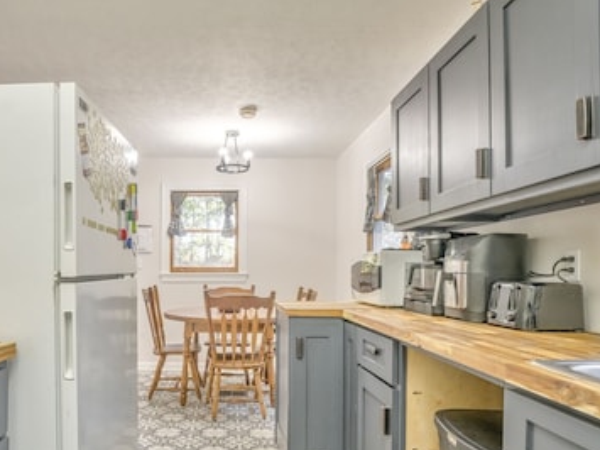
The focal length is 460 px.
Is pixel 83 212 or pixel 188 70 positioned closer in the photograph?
pixel 83 212

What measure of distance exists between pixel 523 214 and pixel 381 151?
2.02 meters

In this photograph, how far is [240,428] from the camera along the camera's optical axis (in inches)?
120

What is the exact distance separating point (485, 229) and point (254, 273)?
3053mm

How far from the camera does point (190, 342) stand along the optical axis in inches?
140

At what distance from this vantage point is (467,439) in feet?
4.20

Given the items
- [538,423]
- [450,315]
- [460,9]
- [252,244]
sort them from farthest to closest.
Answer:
[252,244], [460,9], [450,315], [538,423]

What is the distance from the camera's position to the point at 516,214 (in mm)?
2089

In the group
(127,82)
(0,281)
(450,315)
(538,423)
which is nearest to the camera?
(538,423)

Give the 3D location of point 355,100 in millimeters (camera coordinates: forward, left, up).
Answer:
(3624, -373, 907)

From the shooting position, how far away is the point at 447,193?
2.04 meters

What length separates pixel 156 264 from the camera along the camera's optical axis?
4834 mm

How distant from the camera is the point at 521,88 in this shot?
1.58 metres

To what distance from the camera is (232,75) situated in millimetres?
3017

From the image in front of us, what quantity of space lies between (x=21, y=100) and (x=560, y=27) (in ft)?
4.83

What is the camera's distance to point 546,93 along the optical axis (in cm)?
146

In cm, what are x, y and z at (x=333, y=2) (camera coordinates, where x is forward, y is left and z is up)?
(237, -13, 106)

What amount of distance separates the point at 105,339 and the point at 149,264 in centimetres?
354

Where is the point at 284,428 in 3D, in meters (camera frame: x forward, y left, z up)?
(2.44, 0.09, -1.12)

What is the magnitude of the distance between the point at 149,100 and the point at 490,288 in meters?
2.61

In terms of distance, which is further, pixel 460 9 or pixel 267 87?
pixel 267 87

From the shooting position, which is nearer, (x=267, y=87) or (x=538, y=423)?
(x=538, y=423)

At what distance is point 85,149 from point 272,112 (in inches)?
101
